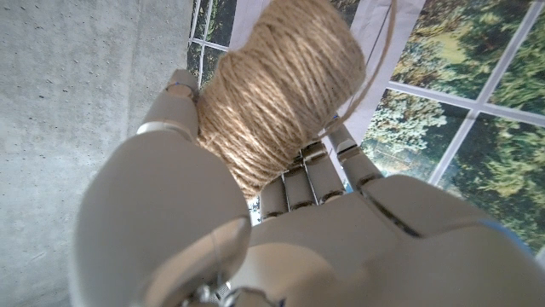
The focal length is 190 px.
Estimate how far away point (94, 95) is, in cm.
67.7
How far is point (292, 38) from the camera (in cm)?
8.3
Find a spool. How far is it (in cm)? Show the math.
Location: (281, 85)
Edge pixels: (233, 50), (320, 129)
Apparent size = sqrt((320 - 233)**2 + (129 - 50)**2) = 118 px
Real size ~ 5.7 cm
Depth = focal length * real size / apparent size = 190 * 5.7 / 118 = 9.2 cm
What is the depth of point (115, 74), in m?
0.694
